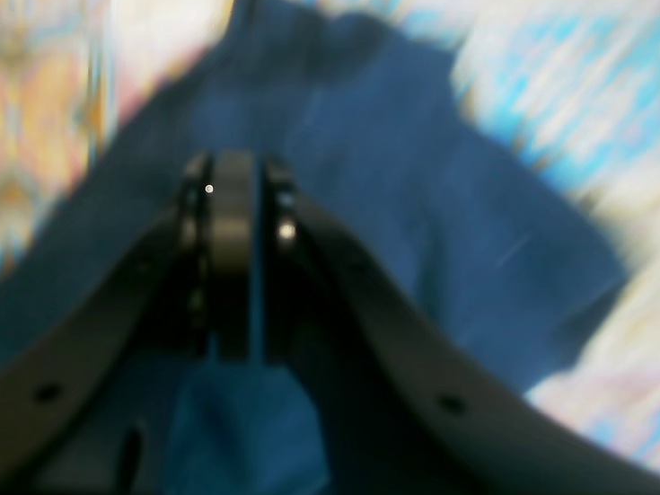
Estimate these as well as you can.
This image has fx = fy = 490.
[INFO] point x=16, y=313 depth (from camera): 17.8 centimetres
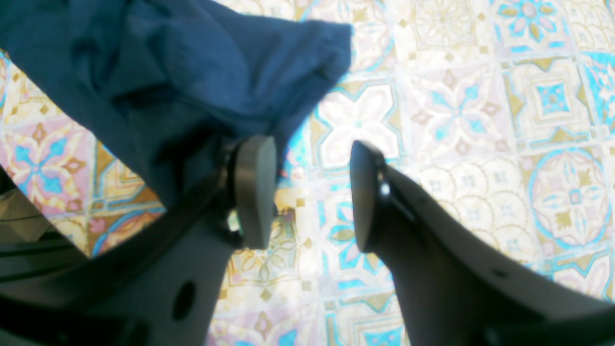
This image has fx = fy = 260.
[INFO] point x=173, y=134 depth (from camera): 20.9 centimetres
